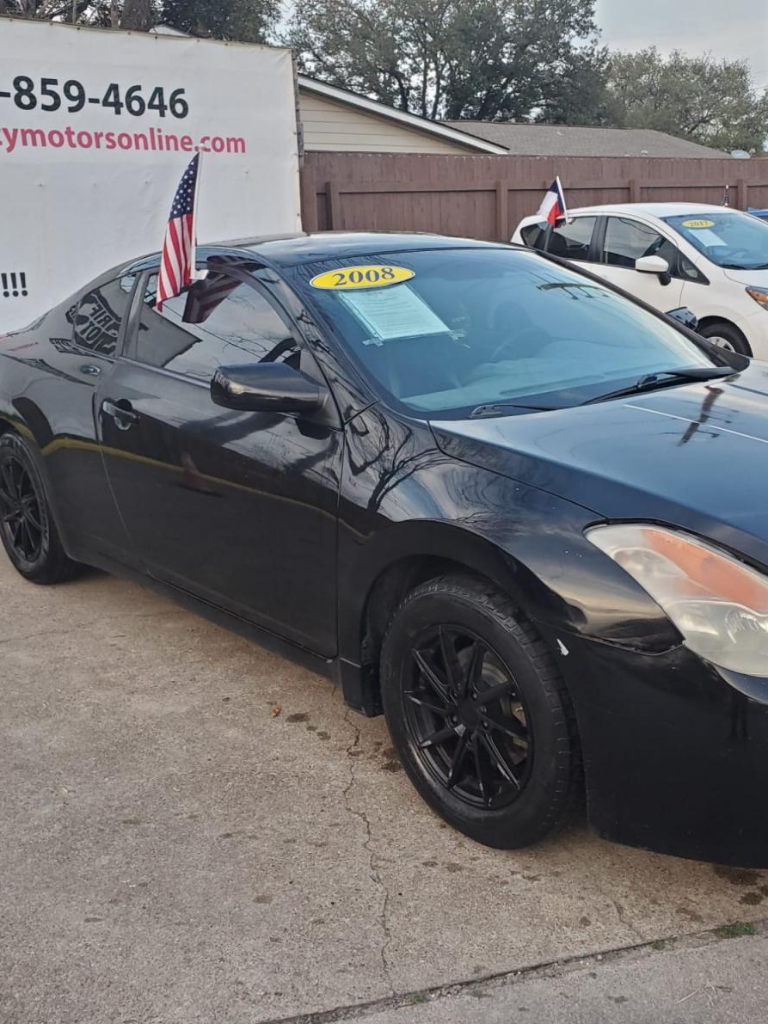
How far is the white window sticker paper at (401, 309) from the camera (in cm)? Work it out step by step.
Opposite edges: (338, 295), (450, 332)
True size ≈ 38.2 cm
Size in the image = √((450 − 338)² + (332 − 295)²) = 118 px
Focal length ≈ 1110 px
Distance from the camera = focal length × true size / size in the image = 1110 × 38.2 / 118 = 359.3 cm
